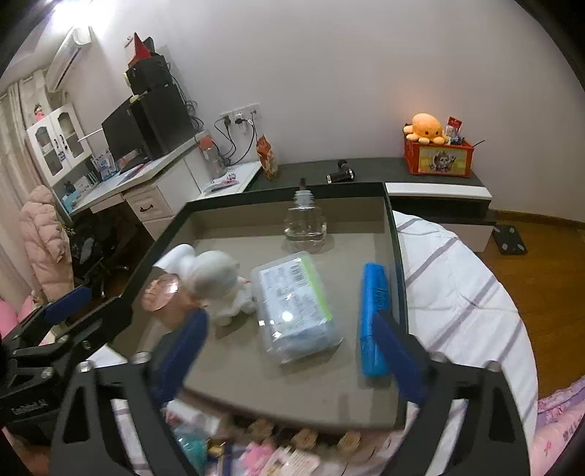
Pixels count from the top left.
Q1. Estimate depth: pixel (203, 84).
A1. 954 mm.

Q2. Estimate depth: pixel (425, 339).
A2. 153 mm.

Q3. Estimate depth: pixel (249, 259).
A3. 272 mm.

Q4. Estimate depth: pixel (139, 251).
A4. 1795 mm.

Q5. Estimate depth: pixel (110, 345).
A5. 162 mm.

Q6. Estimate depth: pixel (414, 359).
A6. 64 mm.

